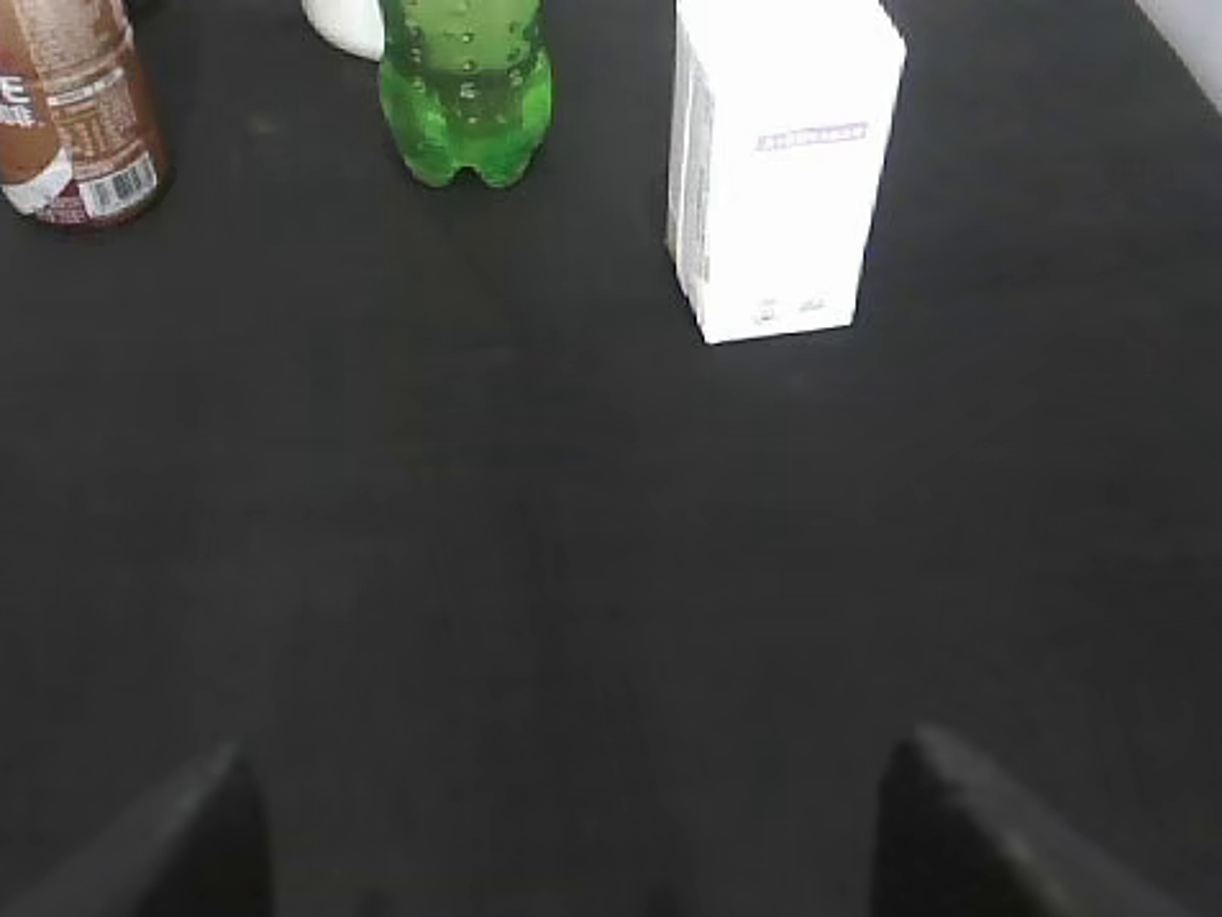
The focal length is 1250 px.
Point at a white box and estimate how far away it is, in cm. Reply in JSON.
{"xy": [780, 160], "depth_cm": 32.4}
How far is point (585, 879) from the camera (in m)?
0.273
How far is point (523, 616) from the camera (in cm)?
31.4
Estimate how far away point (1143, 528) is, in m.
0.327
